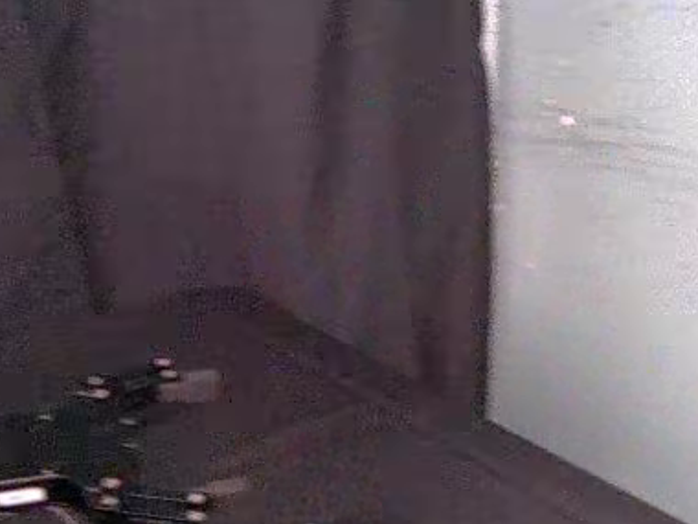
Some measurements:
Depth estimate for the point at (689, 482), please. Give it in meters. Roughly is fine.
0.82
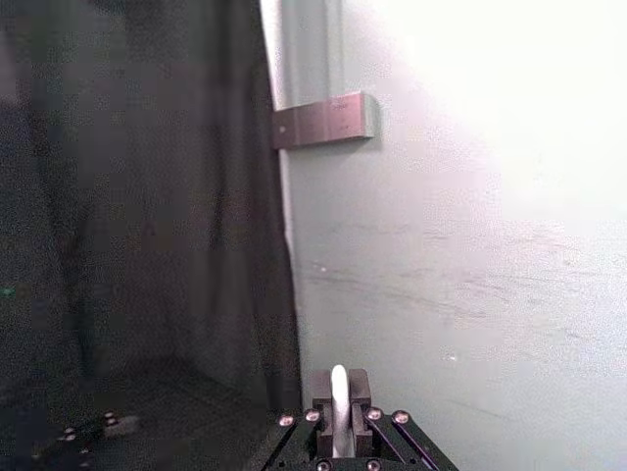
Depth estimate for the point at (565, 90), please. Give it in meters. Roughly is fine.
0.57
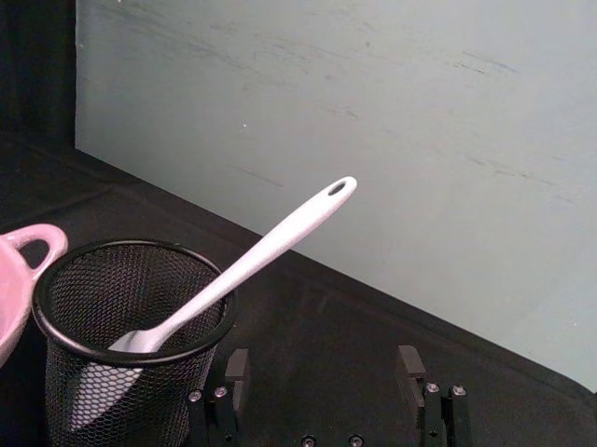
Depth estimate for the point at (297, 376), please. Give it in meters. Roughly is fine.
0.30
